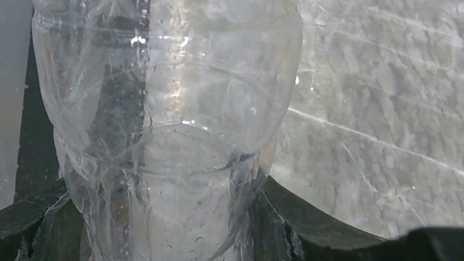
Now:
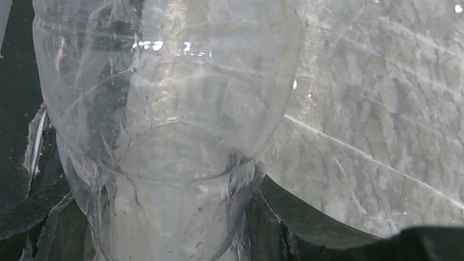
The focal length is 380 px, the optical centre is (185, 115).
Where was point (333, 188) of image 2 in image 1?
[344, 171]
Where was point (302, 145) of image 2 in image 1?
[310, 135]
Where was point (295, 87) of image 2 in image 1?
[297, 82]
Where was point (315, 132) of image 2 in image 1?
[321, 122]
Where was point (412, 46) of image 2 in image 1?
[403, 31]
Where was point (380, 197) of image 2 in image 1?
[389, 175]
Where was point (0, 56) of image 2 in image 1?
[25, 86]
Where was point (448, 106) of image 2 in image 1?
[443, 83]
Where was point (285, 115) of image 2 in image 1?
[290, 109]
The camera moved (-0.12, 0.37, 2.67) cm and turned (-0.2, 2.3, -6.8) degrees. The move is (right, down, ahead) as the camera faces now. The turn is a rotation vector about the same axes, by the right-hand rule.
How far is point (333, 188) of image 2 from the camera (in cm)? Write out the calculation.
Match in image 1: (344, 171)
Lens distortion: small
Corrected for the turn = (344, 171) rotated by (0.2, -2.3, 6.8) degrees = (319, 186)
Shift in x = 319 - 333 = -14 px
Pixels from centre = 319 - 185 = 134 px
Depth = (focal length * move right - pixels from centre * move ahead) / shift = (380 * (-0.12) - 134 * 2.67) / (-14) = (-45.6 - 357.78) / (-14) = -403.38 / (-14) = 28.8 cm
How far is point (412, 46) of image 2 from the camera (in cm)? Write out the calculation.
Match in image 1: (403, 31)
Lens distortion: small
Corrected for the turn = (403, 31) rotated by (0.2, -2.3, 6.8) degrees = (392, 56)
Shift in x = 392 - 412 = -20 px
Pixels from centre = 392 - 185 = 207 px
Depth = (focal length * move right - pixels from centre * move ahead) / shift = (380 * (-0.12) - 207 * 2.67) / (-20) = (-45.6 - 552.69) / (-20) = -598.29 / (-20) = 29.9 cm
